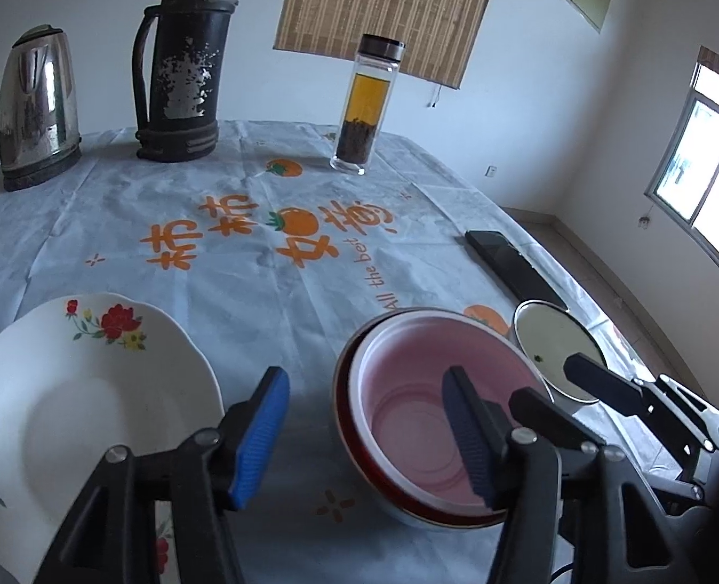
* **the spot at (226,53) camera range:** 1.209 metres
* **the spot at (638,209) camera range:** 2.126 metres
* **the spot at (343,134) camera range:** 0.452 metres
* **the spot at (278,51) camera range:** 1.298 metres
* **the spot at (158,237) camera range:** 0.265 metres
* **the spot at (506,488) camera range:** 0.062 metres
